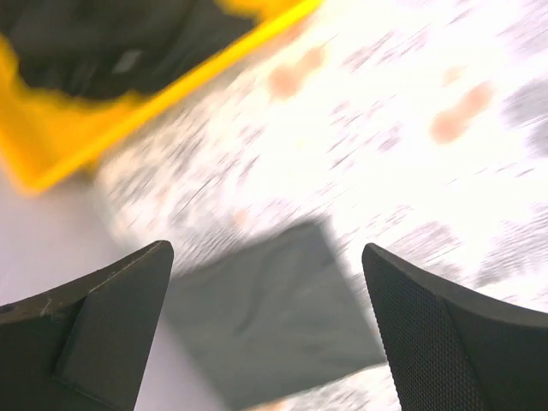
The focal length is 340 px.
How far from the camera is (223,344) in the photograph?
16.89 inches

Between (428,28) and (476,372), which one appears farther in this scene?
(428,28)

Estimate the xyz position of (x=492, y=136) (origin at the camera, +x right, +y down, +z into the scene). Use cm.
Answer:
(23.9, -7.6, 35.2)

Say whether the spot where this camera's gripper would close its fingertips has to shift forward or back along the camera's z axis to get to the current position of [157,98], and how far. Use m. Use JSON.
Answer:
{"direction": "forward", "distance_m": 0.168}

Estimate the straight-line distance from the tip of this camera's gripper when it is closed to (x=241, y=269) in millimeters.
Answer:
270

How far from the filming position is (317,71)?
357 millimetres

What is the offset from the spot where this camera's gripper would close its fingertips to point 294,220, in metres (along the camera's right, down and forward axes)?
(0.033, -0.004, 0.243)

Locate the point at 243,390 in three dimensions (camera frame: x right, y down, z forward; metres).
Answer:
(-0.031, 0.238, 0.438)

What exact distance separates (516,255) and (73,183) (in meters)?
0.517

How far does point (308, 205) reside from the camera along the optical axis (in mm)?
388

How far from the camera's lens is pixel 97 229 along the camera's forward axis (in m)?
0.397

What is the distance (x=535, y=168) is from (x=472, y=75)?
4.74 inches

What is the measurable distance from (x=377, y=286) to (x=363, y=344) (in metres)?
0.325

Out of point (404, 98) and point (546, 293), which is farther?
point (546, 293)

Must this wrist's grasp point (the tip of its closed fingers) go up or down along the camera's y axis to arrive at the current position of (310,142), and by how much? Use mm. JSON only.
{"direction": "up", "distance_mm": 91}

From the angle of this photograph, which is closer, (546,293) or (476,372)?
(476,372)

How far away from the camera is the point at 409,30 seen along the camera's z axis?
340 mm

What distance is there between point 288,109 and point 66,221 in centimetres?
27.5

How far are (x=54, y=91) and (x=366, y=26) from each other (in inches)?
13.33

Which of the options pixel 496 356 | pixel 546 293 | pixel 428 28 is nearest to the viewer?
pixel 496 356

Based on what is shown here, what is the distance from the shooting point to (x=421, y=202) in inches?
14.69

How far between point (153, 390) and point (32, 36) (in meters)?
0.377

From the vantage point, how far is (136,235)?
1.375 feet

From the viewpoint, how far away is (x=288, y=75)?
361 mm

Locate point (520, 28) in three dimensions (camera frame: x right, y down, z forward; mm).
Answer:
(251, -178, 329)

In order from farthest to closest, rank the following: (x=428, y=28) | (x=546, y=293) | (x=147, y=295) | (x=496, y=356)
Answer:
(x=546, y=293) → (x=428, y=28) → (x=147, y=295) → (x=496, y=356)

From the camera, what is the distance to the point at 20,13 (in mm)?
300
